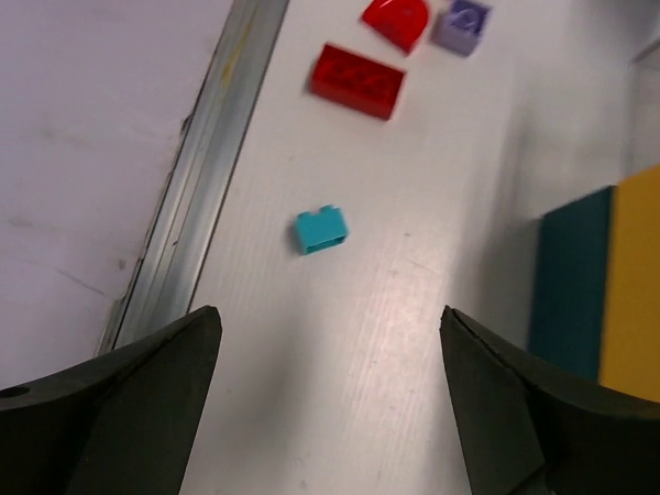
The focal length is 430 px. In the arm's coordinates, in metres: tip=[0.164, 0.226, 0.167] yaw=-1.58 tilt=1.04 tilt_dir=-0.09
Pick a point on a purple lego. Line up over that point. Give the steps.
Purple lego: at (459, 28)
Going straight down, the gripper lands at: (305, 325)
Gap right in the image ~ 0.112 m
Gap up in the image ~ 0.230 m
Image right, in the arm's axes = (cos(yaw), sin(yaw)) = (cos(-1.58), sin(-1.58)) = (-0.009, -1.000)
Image up, in the arm's axes = (-sin(yaw), cos(yaw)) = (1.000, -0.009)
Move = gap right * image right + gap up * image up = 0.112 * (-0.009, -1.000) + 0.230 * (1.000, -0.009) = (0.229, -0.114) m
Target = tip + move = (0.164, 0.226) + (0.229, -0.114) = (0.393, 0.112) m
Length of the move = sqrt(0.229**2 + (-0.114)**2) = 0.256 m
Already lined up (within 0.02 m)? 0.256 >= 0.02, so no
